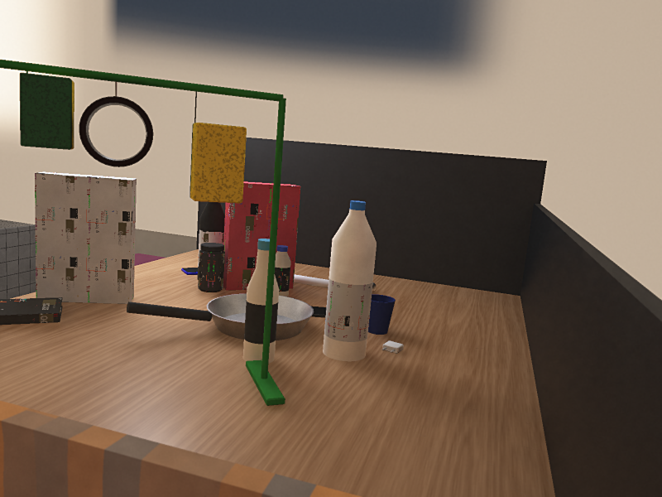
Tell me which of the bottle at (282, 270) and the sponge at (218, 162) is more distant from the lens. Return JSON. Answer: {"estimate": "bottle"}
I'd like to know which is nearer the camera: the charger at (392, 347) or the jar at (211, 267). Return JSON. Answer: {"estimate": "charger"}
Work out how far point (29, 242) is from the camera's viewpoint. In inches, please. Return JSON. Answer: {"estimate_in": 91.9}
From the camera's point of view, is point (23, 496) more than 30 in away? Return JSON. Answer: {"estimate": false}
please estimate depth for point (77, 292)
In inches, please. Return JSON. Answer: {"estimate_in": 50.2}
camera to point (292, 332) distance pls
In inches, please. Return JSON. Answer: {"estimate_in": 45.3}
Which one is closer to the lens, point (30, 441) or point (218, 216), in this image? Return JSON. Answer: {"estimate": "point (30, 441)"}
